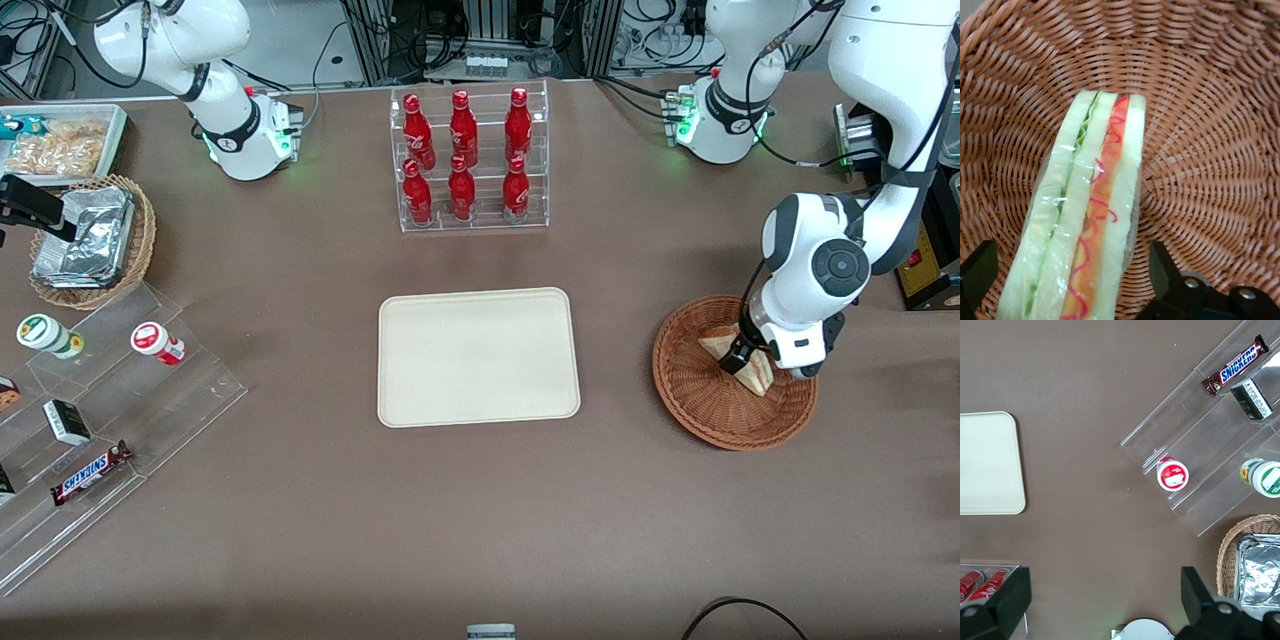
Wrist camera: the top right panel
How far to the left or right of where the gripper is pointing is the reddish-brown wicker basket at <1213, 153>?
Right by 100 millimetres.
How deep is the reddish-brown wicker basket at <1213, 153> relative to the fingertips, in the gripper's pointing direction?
Around 37 millimetres.
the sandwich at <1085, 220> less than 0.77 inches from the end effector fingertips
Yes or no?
No.
